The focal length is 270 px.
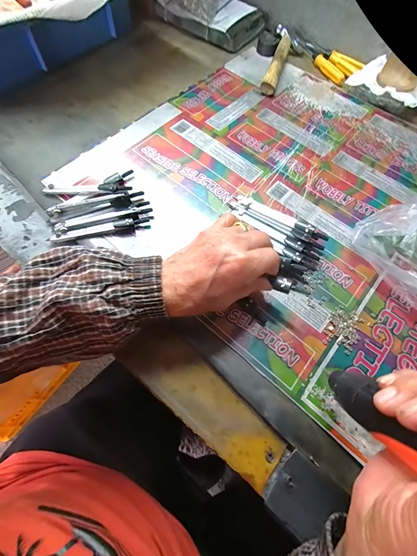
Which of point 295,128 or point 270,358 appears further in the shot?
point 295,128

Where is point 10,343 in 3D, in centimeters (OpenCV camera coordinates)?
(-14.5, 4.8, 19.5)

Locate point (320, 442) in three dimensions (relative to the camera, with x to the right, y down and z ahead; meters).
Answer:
(0.099, 0.145, 0.236)

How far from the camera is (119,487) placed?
29.8 centimetres

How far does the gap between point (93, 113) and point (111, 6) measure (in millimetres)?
196

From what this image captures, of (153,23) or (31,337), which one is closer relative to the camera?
(31,337)

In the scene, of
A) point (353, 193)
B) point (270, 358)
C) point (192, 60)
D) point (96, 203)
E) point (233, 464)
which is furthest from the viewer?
point (192, 60)

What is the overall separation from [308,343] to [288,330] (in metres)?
0.02

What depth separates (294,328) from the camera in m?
0.28

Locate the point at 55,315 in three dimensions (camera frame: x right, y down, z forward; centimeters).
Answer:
(-11.4, 2.8, 19.8)

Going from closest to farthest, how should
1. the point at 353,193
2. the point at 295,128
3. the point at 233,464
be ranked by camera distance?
the point at 233,464, the point at 353,193, the point at 295,128

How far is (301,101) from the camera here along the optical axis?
44.0 cm

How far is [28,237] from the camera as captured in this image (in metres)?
0.32

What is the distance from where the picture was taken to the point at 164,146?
0.39 m

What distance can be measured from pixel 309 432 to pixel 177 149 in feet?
1.24

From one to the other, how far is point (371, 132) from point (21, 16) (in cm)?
50.5

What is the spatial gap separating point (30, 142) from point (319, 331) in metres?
0.45

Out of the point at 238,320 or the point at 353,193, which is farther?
the point at 353,193

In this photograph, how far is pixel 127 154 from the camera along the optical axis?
0.37 meters

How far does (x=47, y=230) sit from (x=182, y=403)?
25.1 cm

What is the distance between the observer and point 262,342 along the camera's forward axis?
27.2cm

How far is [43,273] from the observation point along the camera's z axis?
0.22 m

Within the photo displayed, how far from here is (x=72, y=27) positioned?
14.74 inches
